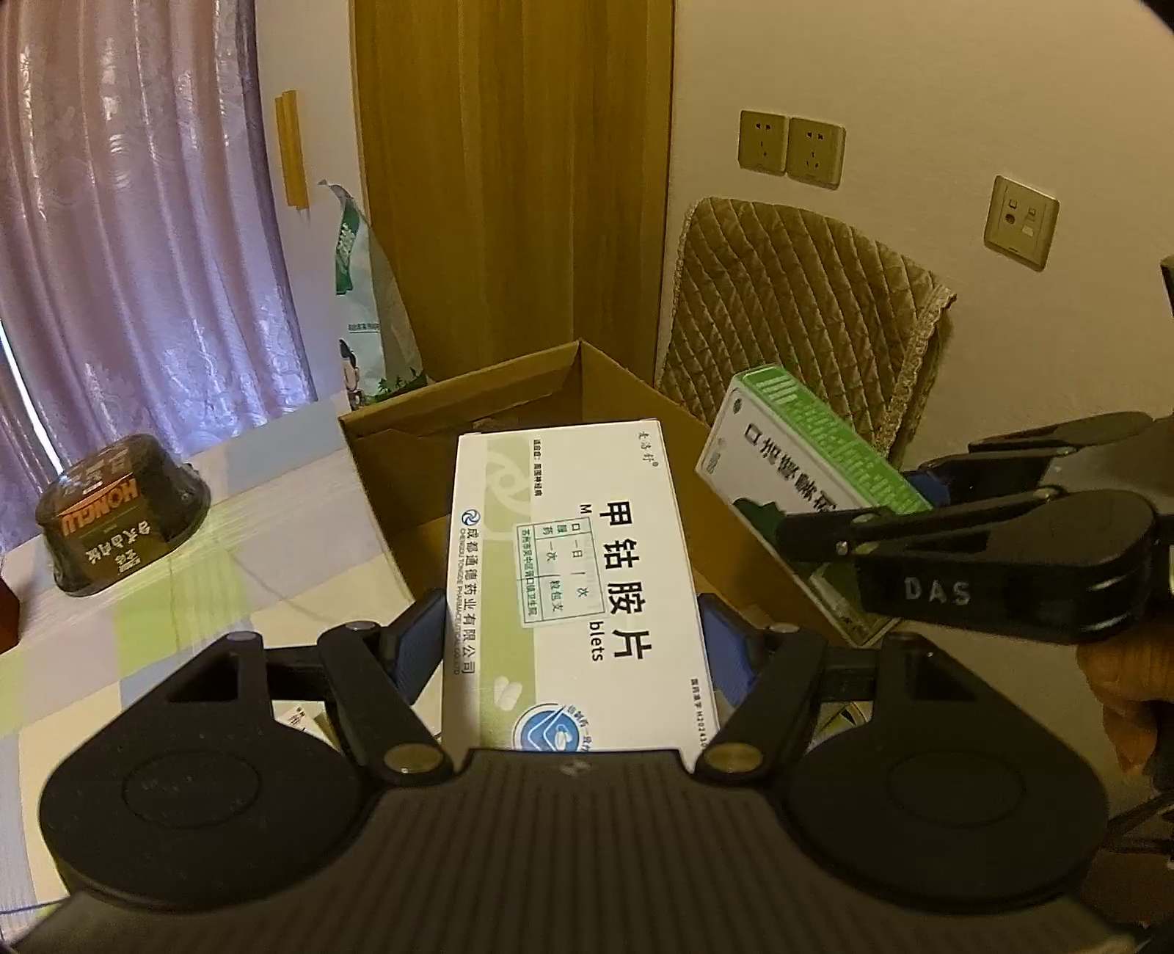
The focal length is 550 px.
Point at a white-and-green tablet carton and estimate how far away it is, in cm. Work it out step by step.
Pixel: (580, 588)
Endpoints: (448, 589), (693, 594)
Apparent size = √((693 - 448)² + (594 - 589)²) = 245 px
True size ≈ 6.7 cm
Distance = focal length · true size / apparent size = 550 · 6.7 / 245 = 15.0 cm
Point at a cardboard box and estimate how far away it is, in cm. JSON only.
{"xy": [389, 470], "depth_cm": 41.7}
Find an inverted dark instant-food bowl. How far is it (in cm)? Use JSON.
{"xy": [122, 514], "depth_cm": 38.5}
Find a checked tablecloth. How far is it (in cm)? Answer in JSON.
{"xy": [147, 661], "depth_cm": 33.3}
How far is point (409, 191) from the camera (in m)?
0.578
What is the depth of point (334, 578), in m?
0.419
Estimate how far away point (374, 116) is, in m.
0.497
